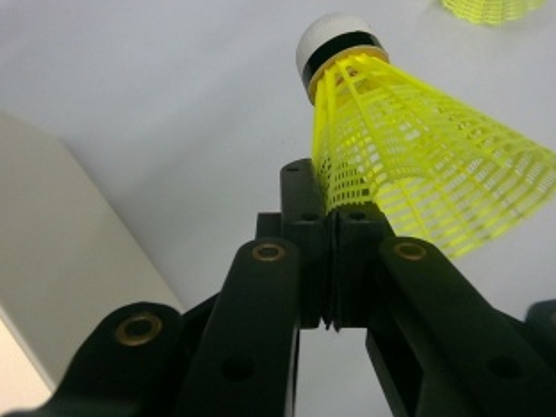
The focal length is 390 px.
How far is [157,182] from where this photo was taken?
24.5 centimetres

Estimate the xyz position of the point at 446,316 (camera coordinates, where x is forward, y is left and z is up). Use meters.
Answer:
(0.059, -0.026, -0.017)

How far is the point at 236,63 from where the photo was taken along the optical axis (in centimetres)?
24.9

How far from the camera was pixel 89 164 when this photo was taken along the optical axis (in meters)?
0.245

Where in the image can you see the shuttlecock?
(410, 145)

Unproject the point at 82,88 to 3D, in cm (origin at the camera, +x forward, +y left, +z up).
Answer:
(24.8, 12.4, 7.7)

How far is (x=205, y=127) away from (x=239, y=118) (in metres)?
0.022

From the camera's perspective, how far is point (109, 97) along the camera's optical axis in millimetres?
248

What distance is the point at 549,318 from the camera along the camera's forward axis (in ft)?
0.200

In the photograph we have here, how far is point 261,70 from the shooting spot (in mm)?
249

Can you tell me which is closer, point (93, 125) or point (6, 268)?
point (6, 268)

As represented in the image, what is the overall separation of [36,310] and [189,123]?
0.165m

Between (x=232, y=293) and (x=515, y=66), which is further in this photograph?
(x=515, y=66)

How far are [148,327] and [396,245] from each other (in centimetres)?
5.0

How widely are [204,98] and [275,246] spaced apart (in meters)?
0.191

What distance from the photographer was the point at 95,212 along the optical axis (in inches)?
8.02

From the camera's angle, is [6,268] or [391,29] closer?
[6,268]

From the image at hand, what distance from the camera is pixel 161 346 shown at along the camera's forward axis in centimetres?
5.8
